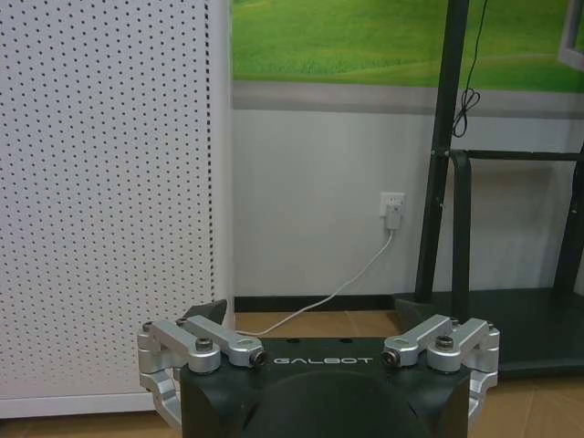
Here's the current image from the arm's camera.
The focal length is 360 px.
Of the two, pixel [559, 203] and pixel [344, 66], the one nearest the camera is pixel [344, 66].
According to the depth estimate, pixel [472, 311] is one hundred fourteen centimetres from the camera.
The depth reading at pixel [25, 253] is sixty-four centimetres.
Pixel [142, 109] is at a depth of sixty centimetres.
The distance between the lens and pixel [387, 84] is one hundred fourteen centimetres.
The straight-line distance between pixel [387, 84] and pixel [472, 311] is seventy-eight centimetres.
